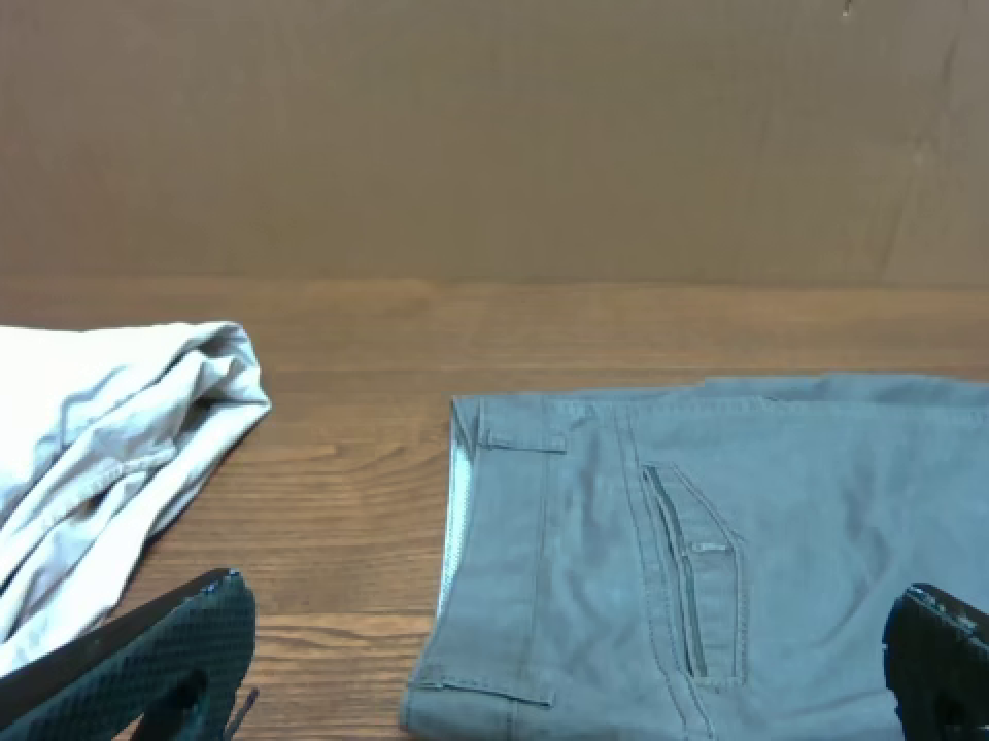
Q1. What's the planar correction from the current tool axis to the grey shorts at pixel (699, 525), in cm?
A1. Right: 6.5 cm, down: 15.1 cm.

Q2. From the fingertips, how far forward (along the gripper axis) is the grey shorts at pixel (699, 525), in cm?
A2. 20.5 cm.

